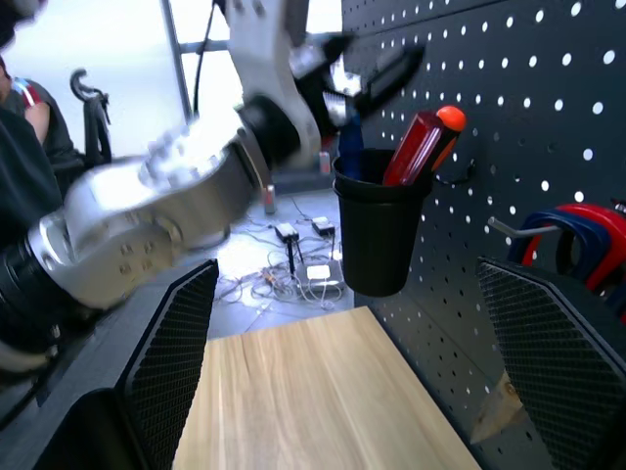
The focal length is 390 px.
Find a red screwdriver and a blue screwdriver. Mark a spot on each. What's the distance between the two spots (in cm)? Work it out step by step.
Red screwdriver: pixel (421, 147), depth: about 26.1 cm
Blue screwdriver: pixel (351, 147), depth: about 28.8 cm
Offset across the image: about 4.4 cm
Depth offset = 28.8 - 26.1 = 2.7 cm
Total distance = sqrt(offset across the image^2 + depth offset^2) = sqrt(4.4^2 + 2.7^2) = 5.2 cm
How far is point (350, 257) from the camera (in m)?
0.330
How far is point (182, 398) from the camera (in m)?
0.077
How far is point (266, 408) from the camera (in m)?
0.438
